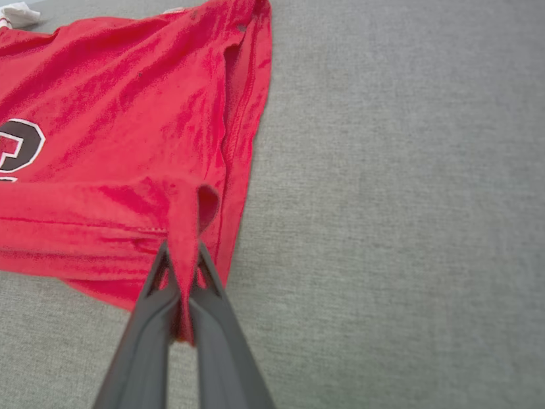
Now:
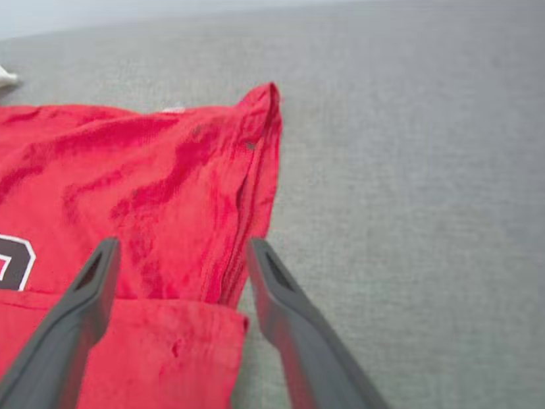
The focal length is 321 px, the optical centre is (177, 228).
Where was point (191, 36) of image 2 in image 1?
out of view
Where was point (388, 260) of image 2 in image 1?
[382, 203]
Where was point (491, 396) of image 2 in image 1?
[489, 339]
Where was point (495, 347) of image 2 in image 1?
[495, 289]
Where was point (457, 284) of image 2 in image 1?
[456, 226]
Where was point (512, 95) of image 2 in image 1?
[523, 30]
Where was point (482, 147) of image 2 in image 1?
[489, 84]
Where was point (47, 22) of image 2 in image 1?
out of view
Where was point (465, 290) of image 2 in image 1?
[463, 232]
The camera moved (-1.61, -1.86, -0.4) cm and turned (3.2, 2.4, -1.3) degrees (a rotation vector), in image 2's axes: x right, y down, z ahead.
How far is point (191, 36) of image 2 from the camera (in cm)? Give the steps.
Same point in image 1: out of view, so can't triangulate
Depth by eye ≈ 33.0 cm
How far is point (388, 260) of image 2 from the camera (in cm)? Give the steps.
Same point in image 1: (382, 203)
Lens distortion: small
Without the rotation = (382, 203) rotated by (-3.2, -2.4, 1.3) degrees = (363, 226)
Shift in y = 226 - 260 = -34 px
Pixels from centre = 226 - 228 = -2 px
Depth = (focal length · move down - pixels from centre · move ahead) / shift = (321 · (-1.86) - (-2) · (-0.4)) / (-34) = (-597.06 - 0.8) / (-34) = -597.86 / (-34) = 17.6 cm
